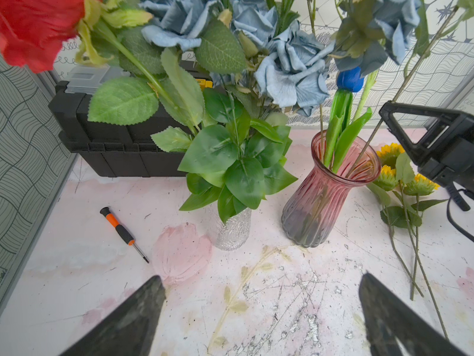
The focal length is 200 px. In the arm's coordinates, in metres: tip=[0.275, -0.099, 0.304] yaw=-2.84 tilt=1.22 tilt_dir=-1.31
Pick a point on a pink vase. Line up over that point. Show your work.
Pink vase: pixel (316, 203)
Going straight down, the gripper lands at: (237, 344)
Error right in the picture ≈ 0.109 m
Error up in the picture ≈ 0.159 m
Picture right, in the arm's axes = (cos(yaw), sin(yaw)) = (cos(-2.84), sin(-2.84)) = (-0.955, -0.297)
Picture up, in the arm's axes = (-sin(yaw), cos(yaw)) = (0.297, -0.955)
Move = error right × picture right + error up × picture up = 0.109 × (-0.955, -0.297) + 0.159 × (0.297, -0.955) = (-0.057, -0.184) m
Goal = tip + move = (0.275, -0.099) + (-0.057, -0.184) = (0.218, -0.283) m
Length of the move = √((-0.057)² + (-0.184)²) = 0.193 m
Lined up to begin with (within 0.02 m)? 0.193 ≥ 0.02, so no
